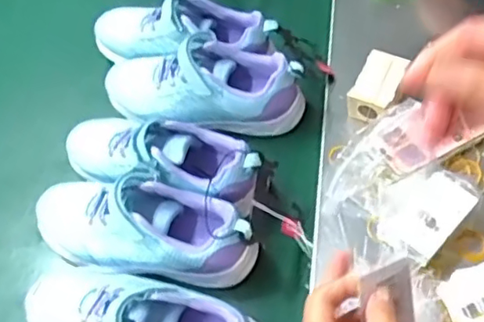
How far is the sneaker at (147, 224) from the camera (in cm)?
59.7
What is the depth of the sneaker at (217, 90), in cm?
69.3
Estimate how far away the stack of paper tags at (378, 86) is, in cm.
65.3
